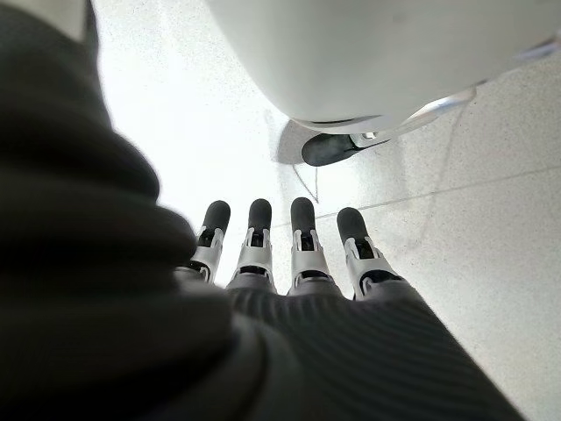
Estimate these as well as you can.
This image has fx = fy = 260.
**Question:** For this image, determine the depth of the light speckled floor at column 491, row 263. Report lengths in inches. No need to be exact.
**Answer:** Depth: 19 in.

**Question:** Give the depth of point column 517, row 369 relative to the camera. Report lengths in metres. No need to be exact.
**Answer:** I'd say 0.50 m.

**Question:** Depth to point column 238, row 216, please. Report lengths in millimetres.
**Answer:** It's roughly 604 mm from the lens.

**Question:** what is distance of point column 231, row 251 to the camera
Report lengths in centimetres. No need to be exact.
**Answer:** Depth: 62 cm.

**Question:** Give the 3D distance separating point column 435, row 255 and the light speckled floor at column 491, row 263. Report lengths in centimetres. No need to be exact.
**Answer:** They're about 10 cm apart.

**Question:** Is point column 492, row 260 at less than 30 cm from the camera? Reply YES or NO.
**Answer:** NO

